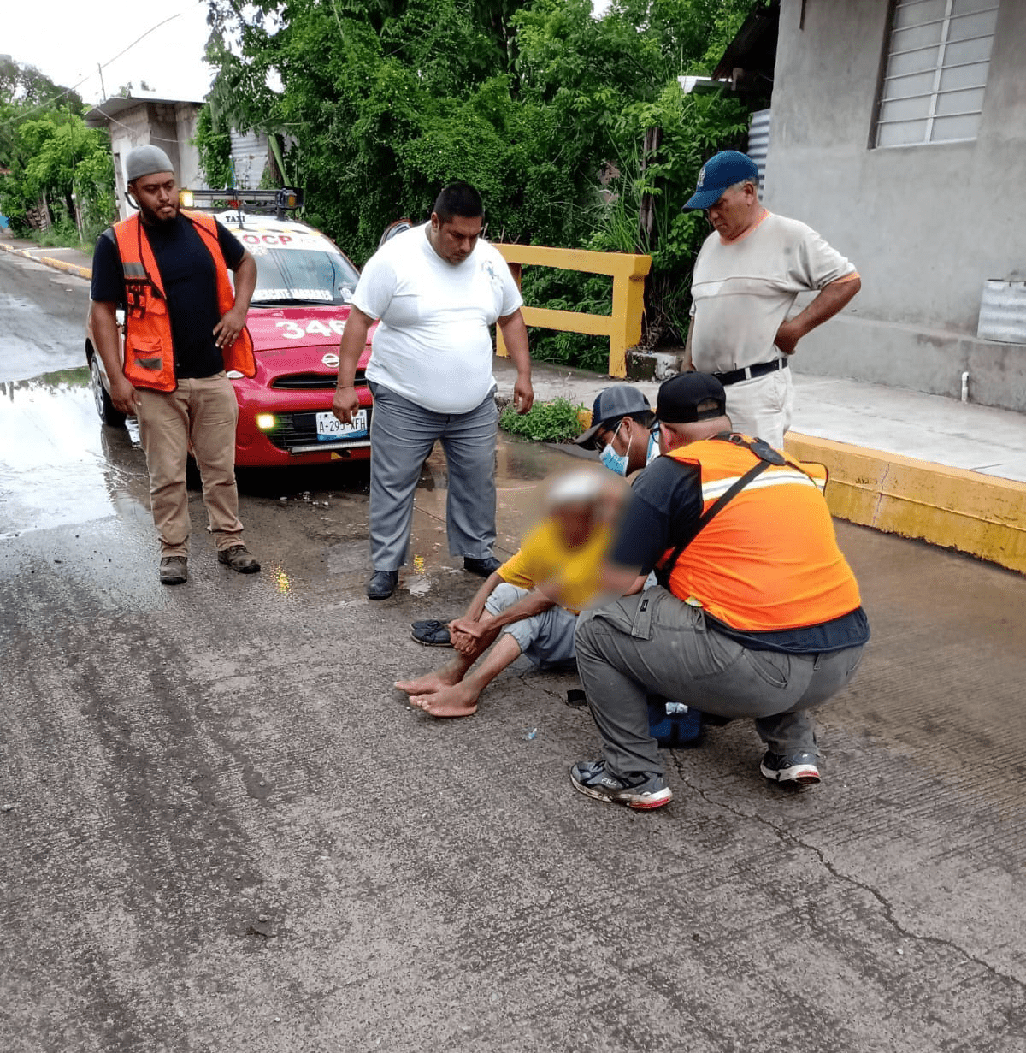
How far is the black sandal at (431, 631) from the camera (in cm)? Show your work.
Edges: (410, 632), (449, 632)
Real span ~ 16.5 cm
Apparent span = 449 - 410 = 39 px
Focal length ~ 970 px
Depth = focal length * real span / apparent span = 970 * 16.5 / 39 = 410.4 cm
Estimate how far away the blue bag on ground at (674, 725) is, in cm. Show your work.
Edges: (648, 721), (701, 721)
Real span ~ 17.9 cm
Apparent span = 701 - 648 = 53 px
Depth = focal length * real span / apparent span = 970 * 17.9 / 53 = 327.6 cm
